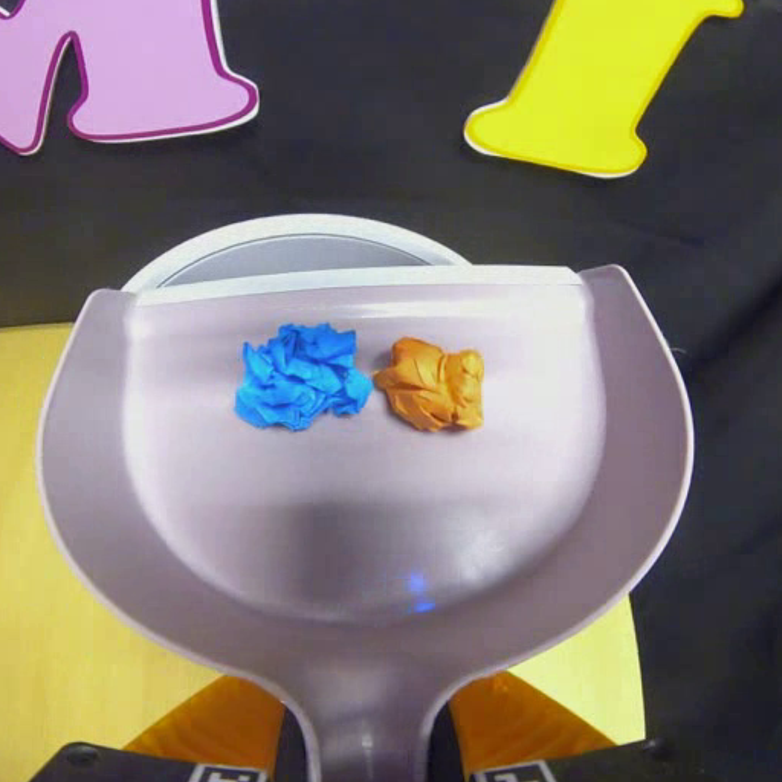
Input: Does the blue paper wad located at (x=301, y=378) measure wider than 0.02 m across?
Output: yes
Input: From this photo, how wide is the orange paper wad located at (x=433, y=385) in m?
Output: 0.035 m
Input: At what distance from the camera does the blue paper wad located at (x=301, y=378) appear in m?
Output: 0.162 m
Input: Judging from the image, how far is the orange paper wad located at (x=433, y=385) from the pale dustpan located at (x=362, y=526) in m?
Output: 0.057 m
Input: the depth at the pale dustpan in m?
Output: 0.156 m
